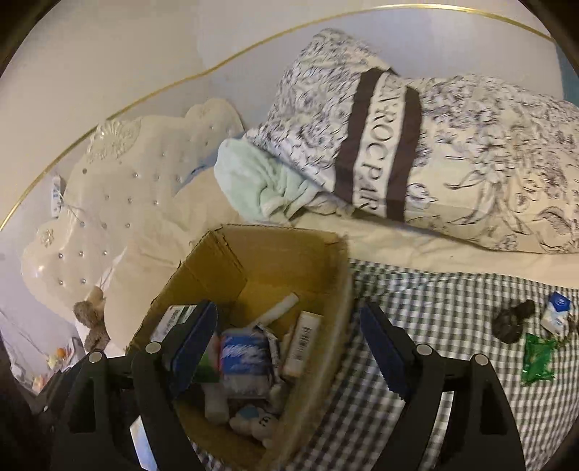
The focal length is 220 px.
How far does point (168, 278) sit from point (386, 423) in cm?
44.4

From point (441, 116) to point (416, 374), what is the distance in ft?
1.346

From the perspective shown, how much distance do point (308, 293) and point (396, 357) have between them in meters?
0.312

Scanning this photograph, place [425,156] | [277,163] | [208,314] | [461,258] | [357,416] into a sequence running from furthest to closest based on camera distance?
1. [277,163]
2. [461,258]
3. [425,156]
4. [357,416]
5. [208,314]

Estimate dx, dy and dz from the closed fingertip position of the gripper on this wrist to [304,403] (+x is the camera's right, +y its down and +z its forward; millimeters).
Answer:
(12, 100, 26)

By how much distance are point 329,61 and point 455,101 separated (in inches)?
13.98

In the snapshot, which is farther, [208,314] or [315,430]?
[315,430]

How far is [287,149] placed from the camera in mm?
424

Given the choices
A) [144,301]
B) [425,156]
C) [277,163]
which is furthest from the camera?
[277,163]

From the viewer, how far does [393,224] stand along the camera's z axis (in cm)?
45.2

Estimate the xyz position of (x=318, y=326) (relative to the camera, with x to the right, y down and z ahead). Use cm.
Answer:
(3.1, 8.8, 22.5)

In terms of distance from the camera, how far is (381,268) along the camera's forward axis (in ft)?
1.197

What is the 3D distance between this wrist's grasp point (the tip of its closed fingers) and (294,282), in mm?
252

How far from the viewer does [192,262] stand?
324mm

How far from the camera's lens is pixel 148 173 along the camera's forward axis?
0.913 meters

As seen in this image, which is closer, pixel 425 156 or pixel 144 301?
pixel 425 156

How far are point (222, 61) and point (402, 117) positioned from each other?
1368 millimetres

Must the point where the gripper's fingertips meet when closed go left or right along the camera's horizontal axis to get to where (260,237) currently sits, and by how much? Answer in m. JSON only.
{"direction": "left", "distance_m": 0.044}

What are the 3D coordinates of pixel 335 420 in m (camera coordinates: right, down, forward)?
(0.061, 0.235, 0.223)

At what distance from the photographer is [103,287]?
0.617 meters

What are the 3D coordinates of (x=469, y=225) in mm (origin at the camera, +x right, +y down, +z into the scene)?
(300, -30, 283)

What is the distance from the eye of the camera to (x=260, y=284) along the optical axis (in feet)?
1.389

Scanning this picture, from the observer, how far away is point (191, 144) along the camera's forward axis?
1.075 meters

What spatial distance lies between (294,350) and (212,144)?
1277 mm

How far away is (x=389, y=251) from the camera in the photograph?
0.408 meters

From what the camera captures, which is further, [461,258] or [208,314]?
[461,258]

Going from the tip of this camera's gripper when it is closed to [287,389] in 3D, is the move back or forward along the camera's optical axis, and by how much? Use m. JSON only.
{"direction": "forward", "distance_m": 0.090}
